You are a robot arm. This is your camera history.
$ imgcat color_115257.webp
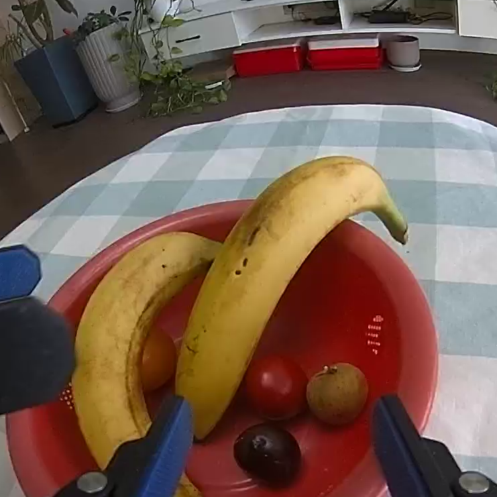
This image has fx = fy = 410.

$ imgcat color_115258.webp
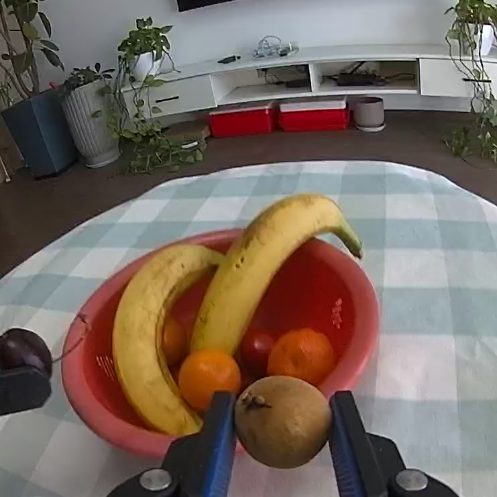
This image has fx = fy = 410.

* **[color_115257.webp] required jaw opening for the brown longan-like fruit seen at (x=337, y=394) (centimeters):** 2.6
